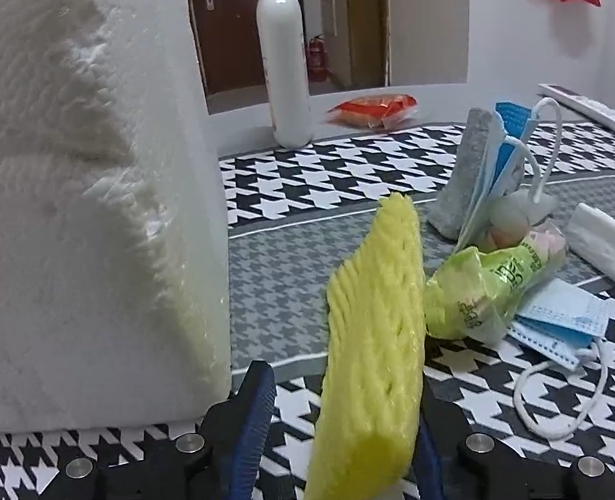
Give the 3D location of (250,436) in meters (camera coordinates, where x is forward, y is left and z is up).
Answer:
(0.086, 0.015, -0.046)

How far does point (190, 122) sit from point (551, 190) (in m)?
0.258

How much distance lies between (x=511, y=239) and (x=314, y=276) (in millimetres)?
104

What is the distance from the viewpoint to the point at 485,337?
13.9cm

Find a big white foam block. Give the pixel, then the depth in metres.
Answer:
(32,211), 0.078 metres

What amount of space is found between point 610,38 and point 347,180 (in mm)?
1789

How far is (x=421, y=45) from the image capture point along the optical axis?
4.918ft

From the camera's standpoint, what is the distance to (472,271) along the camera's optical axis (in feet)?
0.452

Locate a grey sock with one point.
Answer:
(468,174)

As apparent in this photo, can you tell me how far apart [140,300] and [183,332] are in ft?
0.063

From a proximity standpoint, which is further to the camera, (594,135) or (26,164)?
(594,135)

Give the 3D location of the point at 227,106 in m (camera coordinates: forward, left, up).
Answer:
(3.102, 0.699, 1.235)

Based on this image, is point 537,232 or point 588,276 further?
point 588,276

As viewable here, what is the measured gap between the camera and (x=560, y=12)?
1050mm

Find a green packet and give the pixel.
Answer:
(480, 286)

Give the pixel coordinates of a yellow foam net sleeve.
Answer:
(375, 367)

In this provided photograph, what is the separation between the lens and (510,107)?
142 millimetres

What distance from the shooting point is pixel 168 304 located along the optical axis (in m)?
0.106

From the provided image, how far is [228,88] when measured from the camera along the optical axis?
3.561 m

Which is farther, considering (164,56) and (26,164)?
(164,56)

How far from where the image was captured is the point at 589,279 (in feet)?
0.582
